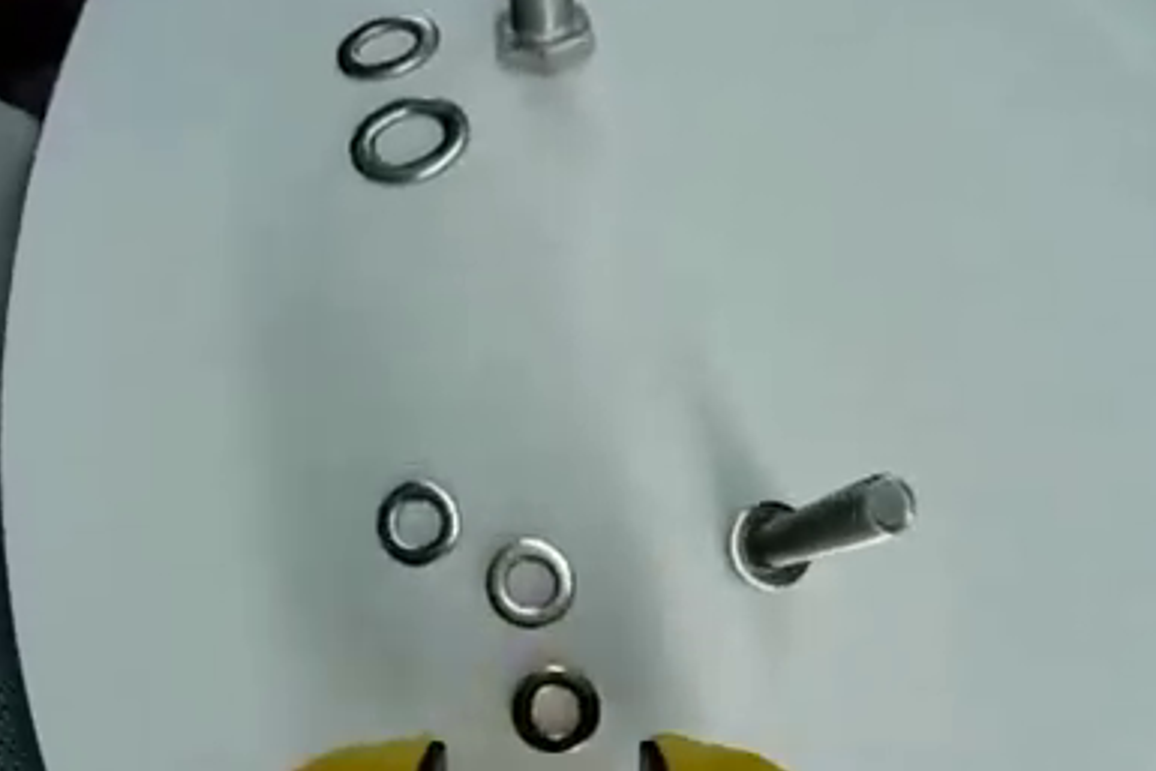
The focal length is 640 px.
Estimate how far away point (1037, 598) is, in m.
0.128
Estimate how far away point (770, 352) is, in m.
0.150
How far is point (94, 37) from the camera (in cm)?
21.8
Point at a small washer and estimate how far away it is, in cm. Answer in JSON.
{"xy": [526, 553], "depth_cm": 14.3}
